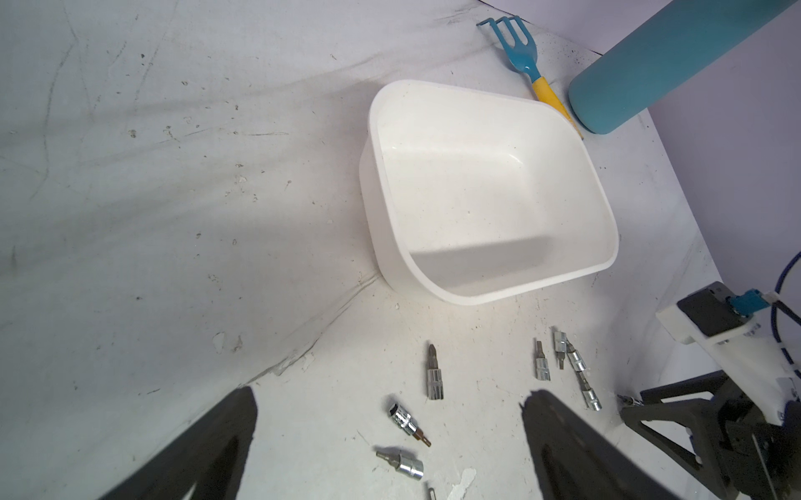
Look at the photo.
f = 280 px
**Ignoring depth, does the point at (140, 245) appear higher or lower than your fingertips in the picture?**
higher

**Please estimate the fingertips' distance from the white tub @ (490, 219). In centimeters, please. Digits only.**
23.8

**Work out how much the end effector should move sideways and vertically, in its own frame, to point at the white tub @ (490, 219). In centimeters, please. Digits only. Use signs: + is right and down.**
[10.2, 2.3]

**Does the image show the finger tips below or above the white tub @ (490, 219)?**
below

